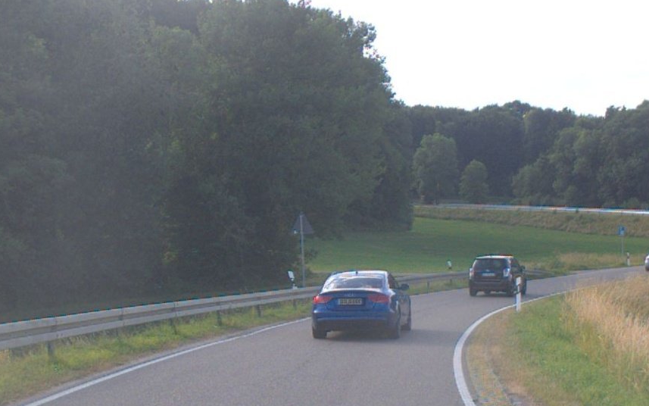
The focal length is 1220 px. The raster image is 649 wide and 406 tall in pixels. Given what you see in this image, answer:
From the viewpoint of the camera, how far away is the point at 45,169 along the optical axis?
6948cm

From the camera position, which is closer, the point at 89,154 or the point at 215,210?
the point at 89,154

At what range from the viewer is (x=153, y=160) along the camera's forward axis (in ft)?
244

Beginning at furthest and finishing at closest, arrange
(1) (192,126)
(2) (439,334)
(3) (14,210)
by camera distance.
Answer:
(1) (192,126), (3) (14,210), (2) (439,334)

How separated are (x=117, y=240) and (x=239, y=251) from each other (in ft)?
26.2

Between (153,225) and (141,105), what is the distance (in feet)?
22.4

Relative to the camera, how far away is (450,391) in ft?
51.1

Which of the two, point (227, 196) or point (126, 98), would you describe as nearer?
point (126, 98)

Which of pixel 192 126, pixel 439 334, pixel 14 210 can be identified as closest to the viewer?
pixel 439 334

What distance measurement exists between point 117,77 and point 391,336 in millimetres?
52370

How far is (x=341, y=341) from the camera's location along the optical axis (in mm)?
24614

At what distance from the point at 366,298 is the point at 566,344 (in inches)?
157

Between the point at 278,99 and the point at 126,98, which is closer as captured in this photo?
the point at 126,98

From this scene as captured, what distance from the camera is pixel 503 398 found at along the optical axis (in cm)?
1499

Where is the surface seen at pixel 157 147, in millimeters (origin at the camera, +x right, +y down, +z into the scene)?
(-10170, -3210, 74618)

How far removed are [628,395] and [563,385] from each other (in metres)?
1.30

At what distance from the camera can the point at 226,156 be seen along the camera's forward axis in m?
80.1

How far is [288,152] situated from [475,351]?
186 ft

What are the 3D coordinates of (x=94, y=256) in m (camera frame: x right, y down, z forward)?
(-14.08, 3.11, 74.50)

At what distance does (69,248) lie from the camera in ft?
237

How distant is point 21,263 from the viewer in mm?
71001

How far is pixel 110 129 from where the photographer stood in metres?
73.7

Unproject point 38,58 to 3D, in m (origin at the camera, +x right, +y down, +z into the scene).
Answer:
(-18.09, -8.67, 77.51)
